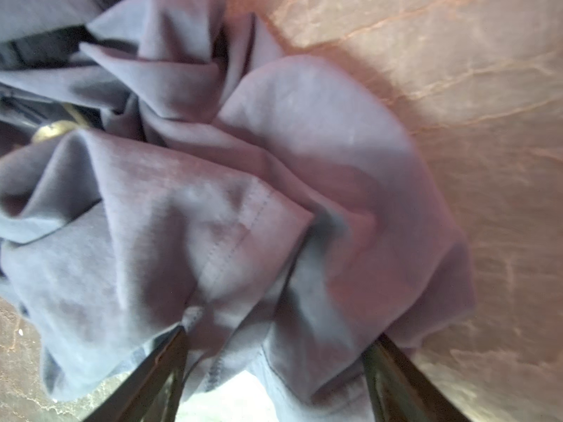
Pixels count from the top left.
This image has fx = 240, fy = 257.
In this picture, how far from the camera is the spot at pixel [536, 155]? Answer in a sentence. The spot at pixel [536, 155] has a depth from the camera of 0.089 metres.
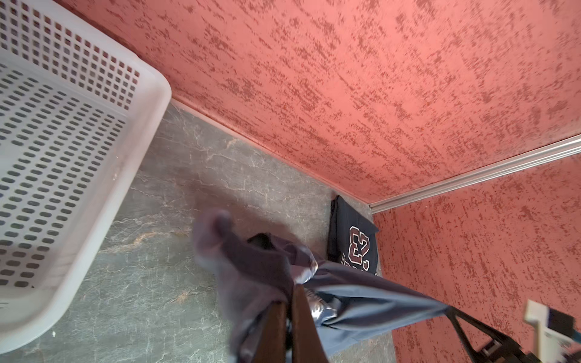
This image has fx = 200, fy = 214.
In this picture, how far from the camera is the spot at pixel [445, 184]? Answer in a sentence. The spot at pixel [445, 184] has a depth from the camera of 0.756 metres.
